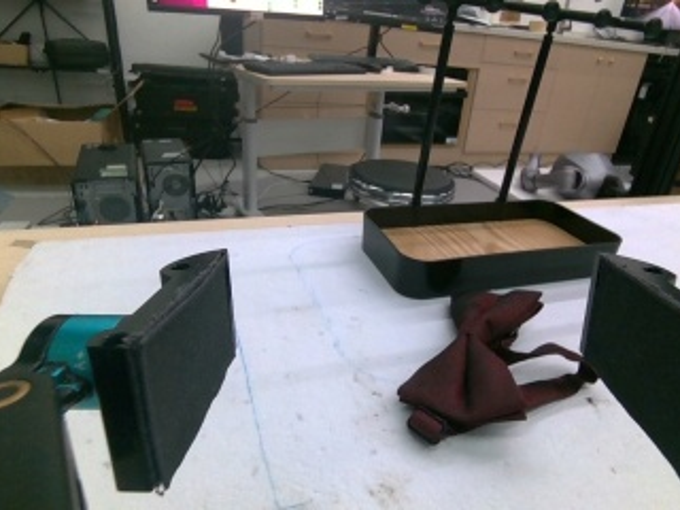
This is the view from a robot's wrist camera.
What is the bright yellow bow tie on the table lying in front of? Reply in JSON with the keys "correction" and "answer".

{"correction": "The bow tie is dark red, not bright yellow.", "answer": "a black tray with a wood-look base"}

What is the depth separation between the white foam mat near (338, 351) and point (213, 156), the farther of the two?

approx. 2.48 m

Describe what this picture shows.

A robot gripper's two black jaws are open over a white-covered table with a dark red bow tie and a black-rimmed stand, in a cluttered lab-like room.

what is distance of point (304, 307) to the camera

approx. 0.30 m

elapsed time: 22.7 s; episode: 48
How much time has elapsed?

22.7 seconds

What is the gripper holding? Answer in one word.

Nothing

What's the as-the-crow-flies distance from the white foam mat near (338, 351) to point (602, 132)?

approx. 3.65 m

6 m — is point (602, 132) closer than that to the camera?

yes

